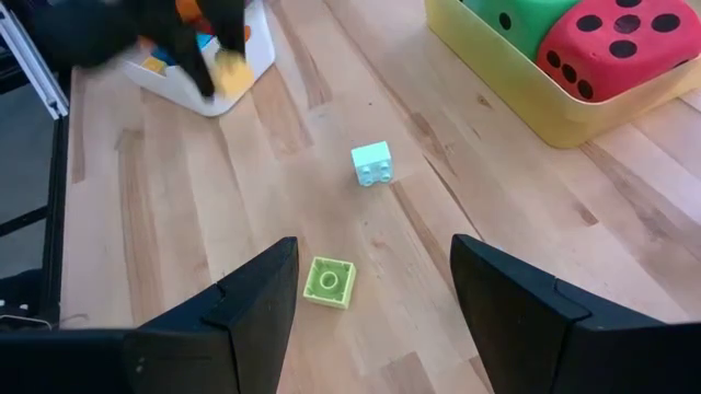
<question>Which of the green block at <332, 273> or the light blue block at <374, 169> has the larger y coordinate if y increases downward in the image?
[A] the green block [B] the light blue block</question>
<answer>A</answer>
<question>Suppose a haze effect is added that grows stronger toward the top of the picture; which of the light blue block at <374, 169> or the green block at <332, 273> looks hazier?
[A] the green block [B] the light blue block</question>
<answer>B</answer>
